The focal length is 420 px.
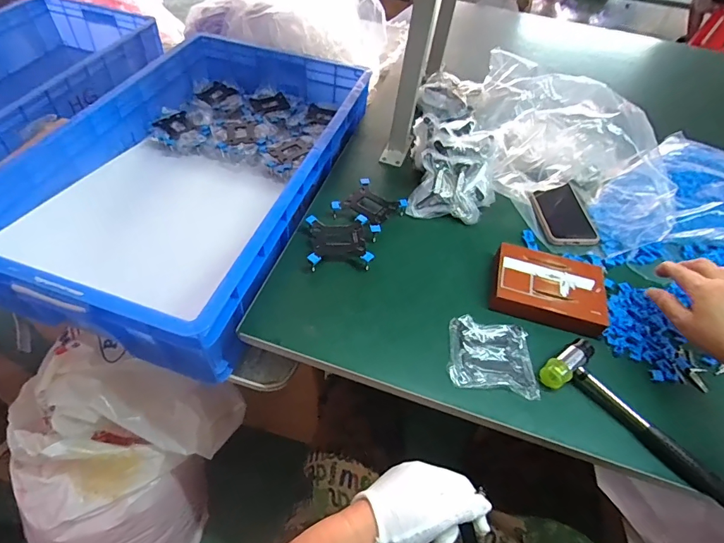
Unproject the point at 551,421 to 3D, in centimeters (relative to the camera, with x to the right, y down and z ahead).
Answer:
(21.1, 16.8, 47.3)

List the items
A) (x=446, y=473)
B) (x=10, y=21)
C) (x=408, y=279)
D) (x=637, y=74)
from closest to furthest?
(x=446, y=473)
(x=408, y=279)
(x=10, y=21)
(x=637, y=74)

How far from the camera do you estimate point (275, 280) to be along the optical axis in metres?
0.560

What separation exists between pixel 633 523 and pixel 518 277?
24.74 inches

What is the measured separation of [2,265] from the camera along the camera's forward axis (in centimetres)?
45.6

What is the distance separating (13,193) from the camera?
0.598 metres

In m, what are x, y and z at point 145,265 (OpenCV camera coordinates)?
(-0.383, -0.010, 0.724)

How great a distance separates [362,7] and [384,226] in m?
0.716

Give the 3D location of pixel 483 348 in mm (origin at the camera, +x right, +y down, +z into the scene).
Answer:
(149, 96, 520)

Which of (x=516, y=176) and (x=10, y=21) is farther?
(x=10, y=21)

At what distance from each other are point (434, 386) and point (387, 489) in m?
0.133

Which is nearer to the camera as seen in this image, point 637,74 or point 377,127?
point 377,127

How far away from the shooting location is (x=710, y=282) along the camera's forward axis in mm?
482

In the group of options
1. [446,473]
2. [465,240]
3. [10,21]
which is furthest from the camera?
[10,21]

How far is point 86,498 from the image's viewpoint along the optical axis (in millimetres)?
710

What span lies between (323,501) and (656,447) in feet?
1.303

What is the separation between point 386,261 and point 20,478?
2.546 ft

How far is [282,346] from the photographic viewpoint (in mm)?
491

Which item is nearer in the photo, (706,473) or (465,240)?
(706,473)

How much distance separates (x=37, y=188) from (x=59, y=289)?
0.288 m

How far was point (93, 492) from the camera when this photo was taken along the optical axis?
0.727 meters

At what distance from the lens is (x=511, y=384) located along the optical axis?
48.7 cm

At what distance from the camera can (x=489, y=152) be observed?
666 mm
